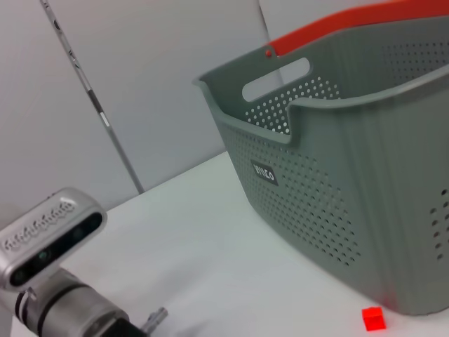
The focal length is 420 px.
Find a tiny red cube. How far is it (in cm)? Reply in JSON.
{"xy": [374, 319], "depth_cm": 34.9}
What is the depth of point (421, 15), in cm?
50.4
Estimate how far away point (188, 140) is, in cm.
85.6
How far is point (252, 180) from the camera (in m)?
0.516
